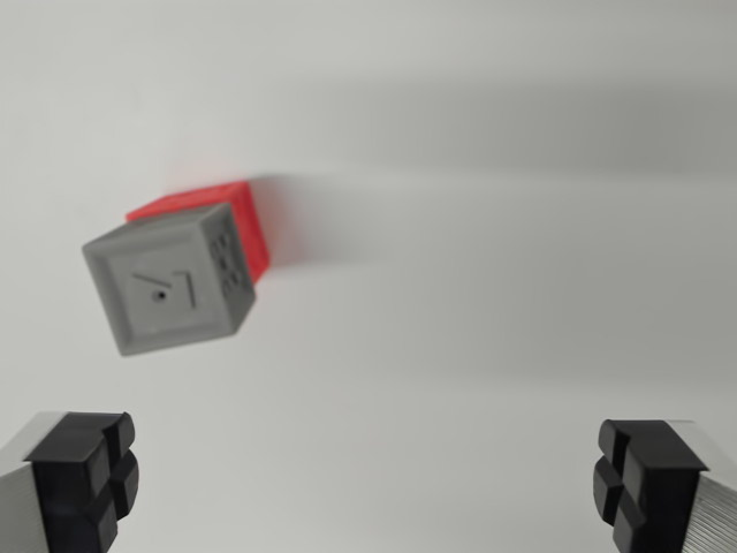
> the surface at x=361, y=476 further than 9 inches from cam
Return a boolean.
true
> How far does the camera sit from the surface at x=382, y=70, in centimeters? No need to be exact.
Roughly 34 centimeters.
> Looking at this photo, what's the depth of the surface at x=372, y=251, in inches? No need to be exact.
I'd estimate 14 inches.
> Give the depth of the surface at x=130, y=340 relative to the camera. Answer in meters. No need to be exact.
Roughly 0.27 meters from the viewpoint.
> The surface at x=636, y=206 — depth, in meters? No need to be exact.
It's 0.35 meters away.
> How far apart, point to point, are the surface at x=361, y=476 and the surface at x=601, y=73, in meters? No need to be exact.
Roughly 0.30 meters in a straight line.
